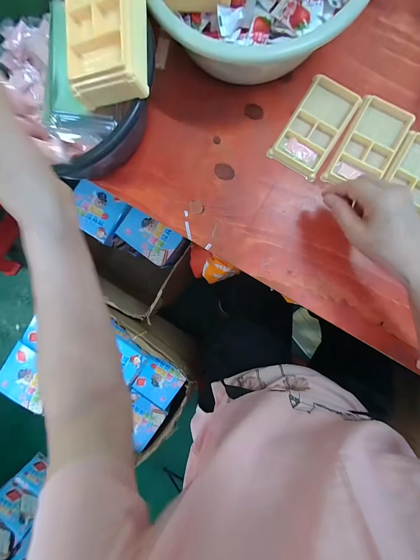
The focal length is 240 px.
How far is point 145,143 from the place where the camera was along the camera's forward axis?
0.379 metres

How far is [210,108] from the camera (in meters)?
0.368

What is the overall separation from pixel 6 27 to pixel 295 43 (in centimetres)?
38.3

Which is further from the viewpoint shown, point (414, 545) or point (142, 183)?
point (142, 183)

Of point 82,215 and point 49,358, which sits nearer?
point 49,358

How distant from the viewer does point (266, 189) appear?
367mm

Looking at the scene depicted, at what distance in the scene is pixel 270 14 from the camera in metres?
0.304

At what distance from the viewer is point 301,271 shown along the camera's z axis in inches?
14.27

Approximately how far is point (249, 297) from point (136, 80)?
702mm

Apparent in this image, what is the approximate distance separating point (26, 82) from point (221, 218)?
0.347 metres

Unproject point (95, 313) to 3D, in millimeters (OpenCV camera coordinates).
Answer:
(-130, 38, 271)

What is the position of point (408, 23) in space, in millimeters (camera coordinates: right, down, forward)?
(289, -373, 350)

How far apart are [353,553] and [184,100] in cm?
51.9

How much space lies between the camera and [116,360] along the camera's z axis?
29.4 cm

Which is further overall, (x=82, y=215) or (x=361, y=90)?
(x=82, y=215)

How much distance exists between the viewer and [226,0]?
0.296 m

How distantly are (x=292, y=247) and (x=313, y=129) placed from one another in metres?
0.175

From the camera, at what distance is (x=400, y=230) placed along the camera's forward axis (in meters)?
0.246

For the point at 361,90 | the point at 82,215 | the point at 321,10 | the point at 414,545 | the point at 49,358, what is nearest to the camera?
the point at 414,545

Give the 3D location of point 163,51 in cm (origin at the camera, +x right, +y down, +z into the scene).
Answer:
(-7.1, -35.1, 36.9)

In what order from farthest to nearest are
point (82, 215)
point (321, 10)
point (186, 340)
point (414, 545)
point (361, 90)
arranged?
point (186, 340), point (82, 215), point (361, 90), point (321, 10), point (414, 545)

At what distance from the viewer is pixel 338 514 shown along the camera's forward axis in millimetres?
176

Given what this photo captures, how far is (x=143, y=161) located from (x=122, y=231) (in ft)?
1.015
